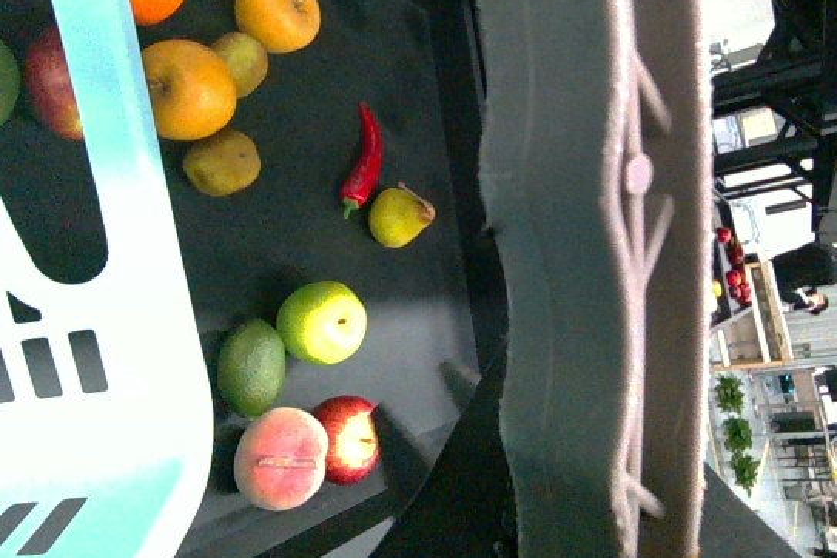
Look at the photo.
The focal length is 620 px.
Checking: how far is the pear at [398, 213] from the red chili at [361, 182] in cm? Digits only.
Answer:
5.7
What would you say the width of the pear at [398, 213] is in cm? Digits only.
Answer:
7.3
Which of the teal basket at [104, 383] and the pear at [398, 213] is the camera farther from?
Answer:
pear
